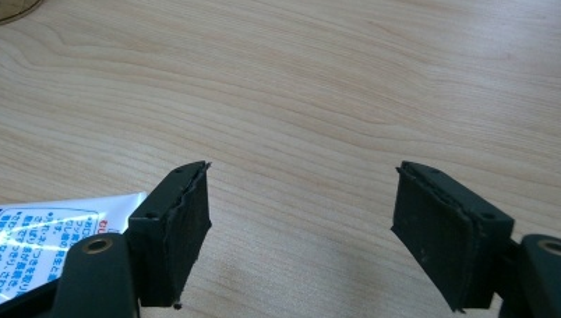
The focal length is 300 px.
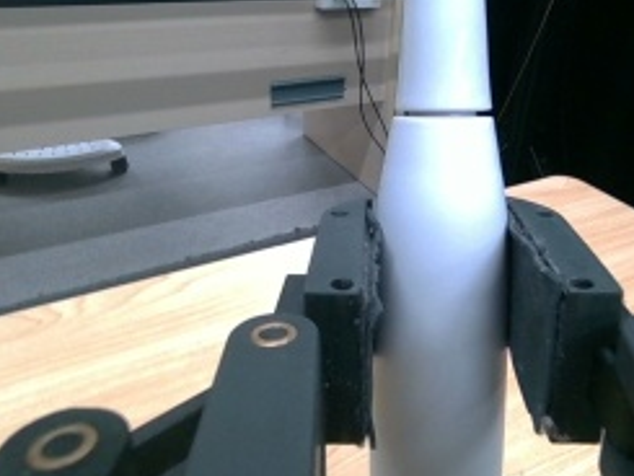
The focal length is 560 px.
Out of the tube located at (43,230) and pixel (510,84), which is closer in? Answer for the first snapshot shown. tube located at (43,230)
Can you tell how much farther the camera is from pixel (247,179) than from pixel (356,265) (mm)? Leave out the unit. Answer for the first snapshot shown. 23
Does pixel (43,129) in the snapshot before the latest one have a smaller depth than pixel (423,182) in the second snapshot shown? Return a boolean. false
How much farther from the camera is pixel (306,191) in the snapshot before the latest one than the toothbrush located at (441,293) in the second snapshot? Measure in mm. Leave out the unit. 55
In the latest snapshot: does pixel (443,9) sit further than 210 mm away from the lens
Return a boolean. false
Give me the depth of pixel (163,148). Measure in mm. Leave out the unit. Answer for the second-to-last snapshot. 156
